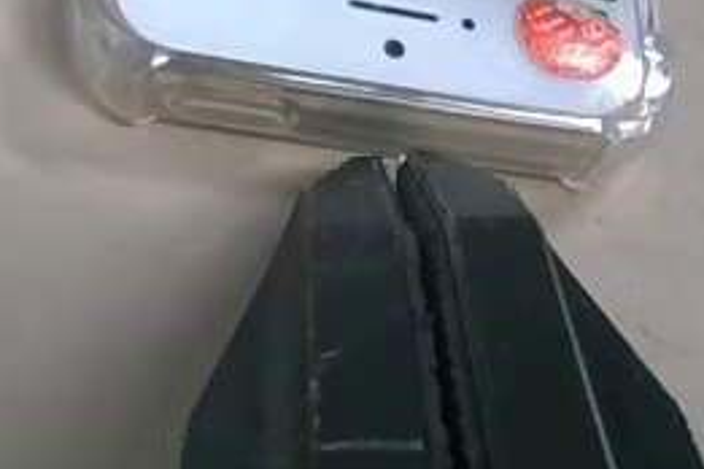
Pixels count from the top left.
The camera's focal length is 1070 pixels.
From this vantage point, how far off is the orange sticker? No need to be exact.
4 inches
